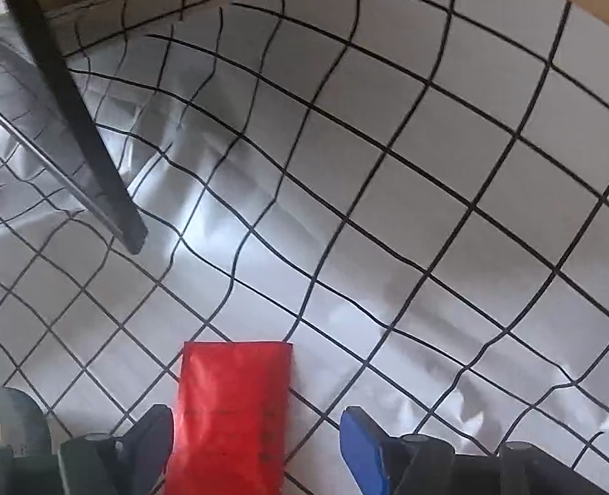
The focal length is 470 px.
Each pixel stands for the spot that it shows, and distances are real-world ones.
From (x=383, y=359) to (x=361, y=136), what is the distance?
108 mm

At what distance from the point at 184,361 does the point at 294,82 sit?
154 millimetres

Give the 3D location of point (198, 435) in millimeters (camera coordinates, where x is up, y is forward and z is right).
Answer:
(-97, 222, -54)

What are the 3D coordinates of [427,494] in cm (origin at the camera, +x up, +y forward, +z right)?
(-4.0, 6.7, 2.1)

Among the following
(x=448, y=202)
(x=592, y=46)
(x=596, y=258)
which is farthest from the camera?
(x=448, y=202)

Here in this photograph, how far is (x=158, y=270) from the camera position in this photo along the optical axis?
27.6cm

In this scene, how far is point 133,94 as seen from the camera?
290mm

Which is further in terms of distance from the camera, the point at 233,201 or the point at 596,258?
the point at 233,201

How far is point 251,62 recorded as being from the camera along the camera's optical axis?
22.7 cm

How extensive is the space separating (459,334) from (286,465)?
11.8 centimetres

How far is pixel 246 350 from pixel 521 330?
0.443 feet

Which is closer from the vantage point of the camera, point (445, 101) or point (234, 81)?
point (445, 101)

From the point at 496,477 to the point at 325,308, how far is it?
0.515 feet

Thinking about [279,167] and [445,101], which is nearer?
[445,101]

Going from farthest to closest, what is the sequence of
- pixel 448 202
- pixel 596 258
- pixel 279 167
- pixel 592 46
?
pixel 279 167, pixel 448 202, pixel 596 258, pixel 592 46

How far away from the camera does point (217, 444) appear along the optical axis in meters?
0.218

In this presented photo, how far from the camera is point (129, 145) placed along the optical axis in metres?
0.295

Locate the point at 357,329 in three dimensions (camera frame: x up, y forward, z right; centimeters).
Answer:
(-3.9, 22.3, 2.6)

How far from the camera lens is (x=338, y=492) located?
0.728 feet

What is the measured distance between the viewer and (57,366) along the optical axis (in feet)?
0.890

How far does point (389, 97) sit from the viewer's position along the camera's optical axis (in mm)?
188

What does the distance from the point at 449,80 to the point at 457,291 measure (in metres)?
0.086

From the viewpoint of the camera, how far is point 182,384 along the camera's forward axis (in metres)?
0.234
